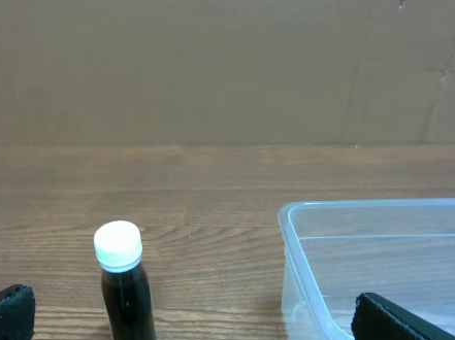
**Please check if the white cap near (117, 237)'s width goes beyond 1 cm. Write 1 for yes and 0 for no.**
1

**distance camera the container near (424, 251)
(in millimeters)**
Roughly 272 mm

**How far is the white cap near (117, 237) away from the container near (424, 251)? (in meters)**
Roughly 0.246 m

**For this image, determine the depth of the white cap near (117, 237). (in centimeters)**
Roughly 21.3 cm

